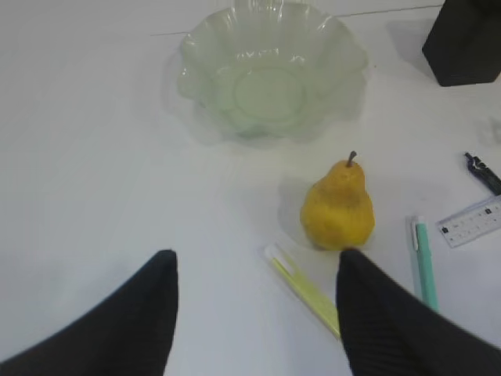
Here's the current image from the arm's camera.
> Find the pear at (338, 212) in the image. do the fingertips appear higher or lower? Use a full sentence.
In the image, the fingertips appear lower than the pear at (338, 212).
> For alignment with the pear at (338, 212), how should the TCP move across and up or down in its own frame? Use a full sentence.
Move the gripper 0.07 metres to the right and 0.08 metres down.
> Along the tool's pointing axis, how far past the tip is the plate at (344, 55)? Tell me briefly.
Around 0.38 metres forward.
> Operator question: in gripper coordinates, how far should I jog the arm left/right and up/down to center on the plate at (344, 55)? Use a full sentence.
It's 0.11 metres to the right and 0.04 metres up in the gripper's frame.
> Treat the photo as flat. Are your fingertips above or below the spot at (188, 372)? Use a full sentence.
In the photo, the fingertips are above the spot at (188, 372).
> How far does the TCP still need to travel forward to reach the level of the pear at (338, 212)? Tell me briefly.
Approx. 0.20 metres.
